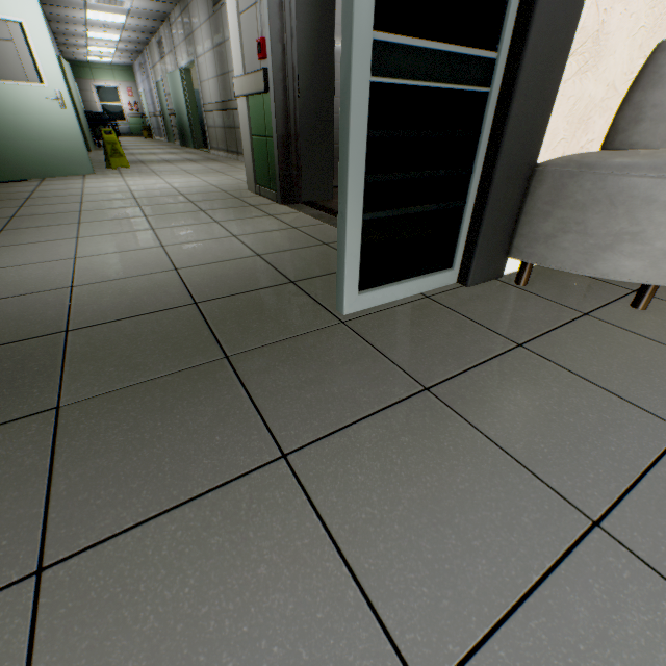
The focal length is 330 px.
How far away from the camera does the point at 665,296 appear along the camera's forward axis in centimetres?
170

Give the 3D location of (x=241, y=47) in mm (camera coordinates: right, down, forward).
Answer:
(-907, -2847, 3318)

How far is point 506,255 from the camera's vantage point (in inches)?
71.3

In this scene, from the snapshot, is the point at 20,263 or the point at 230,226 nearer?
the point at 20,263

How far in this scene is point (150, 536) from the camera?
0.68 metres

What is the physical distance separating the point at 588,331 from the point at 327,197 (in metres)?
2.97

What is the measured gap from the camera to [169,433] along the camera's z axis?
908 millimetres

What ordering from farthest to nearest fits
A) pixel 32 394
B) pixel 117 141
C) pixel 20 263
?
pixel 117 141
pixel 20 263
pixel 32 394

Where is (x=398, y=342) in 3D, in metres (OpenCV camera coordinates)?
(0.25, 0.04, 1.30)

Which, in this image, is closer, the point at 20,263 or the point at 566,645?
the point at 566,645

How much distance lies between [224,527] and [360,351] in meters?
0.73

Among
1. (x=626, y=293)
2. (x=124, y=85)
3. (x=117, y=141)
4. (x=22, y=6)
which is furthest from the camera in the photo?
(x=124, y=85)

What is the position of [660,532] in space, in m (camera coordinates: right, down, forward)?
(0.69, 0.42, 0.70)

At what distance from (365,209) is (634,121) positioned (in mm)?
1525

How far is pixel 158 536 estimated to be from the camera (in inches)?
26.8

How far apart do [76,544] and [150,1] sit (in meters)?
12.3

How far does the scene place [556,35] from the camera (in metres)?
1.29

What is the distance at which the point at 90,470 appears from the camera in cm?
81

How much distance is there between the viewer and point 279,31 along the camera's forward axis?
111 inches

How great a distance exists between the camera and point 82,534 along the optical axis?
2.24 feet

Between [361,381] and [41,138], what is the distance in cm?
605

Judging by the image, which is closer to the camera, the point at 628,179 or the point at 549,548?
the point at 549,548

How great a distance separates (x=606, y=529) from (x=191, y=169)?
721cm
